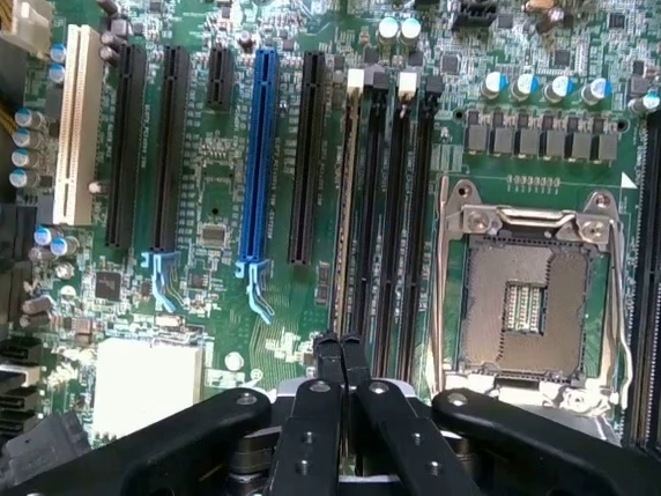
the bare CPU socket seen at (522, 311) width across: 4.8 centimeters.
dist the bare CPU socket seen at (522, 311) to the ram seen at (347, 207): 8.5 centimeters.
